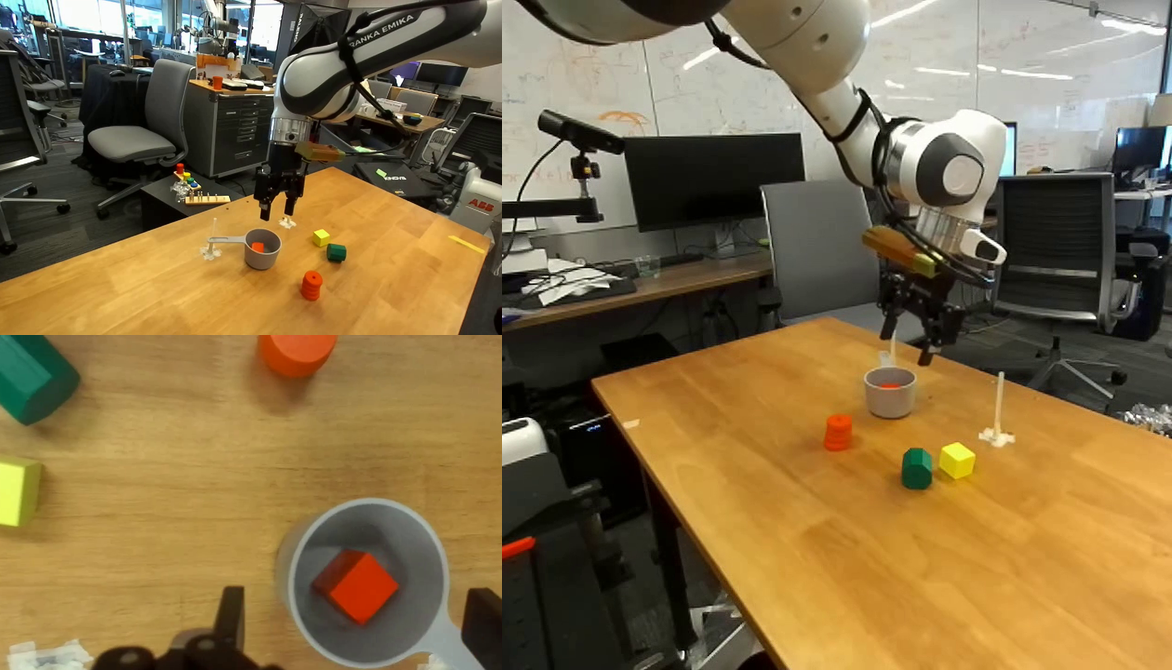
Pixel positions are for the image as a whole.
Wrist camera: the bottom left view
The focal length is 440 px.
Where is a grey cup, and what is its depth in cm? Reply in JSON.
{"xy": [417, 607], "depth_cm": 24.5}
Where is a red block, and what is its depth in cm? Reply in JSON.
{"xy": [365, 589], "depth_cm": 24.7}
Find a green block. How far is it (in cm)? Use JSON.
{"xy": [19, 378], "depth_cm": 19.5}
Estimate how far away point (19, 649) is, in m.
0.24
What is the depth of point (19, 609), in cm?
24.0
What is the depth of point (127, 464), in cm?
24.5
